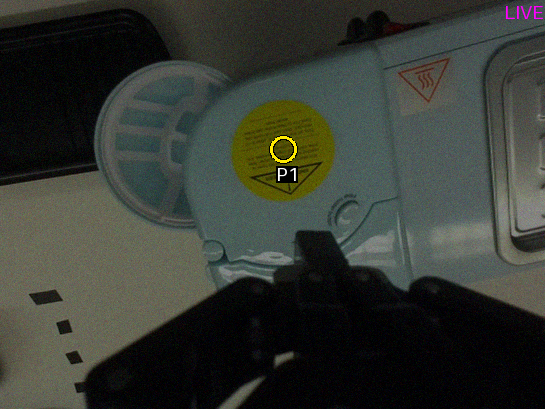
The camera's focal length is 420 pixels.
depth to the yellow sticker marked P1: 26.4 cm
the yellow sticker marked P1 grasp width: 6.5 cm
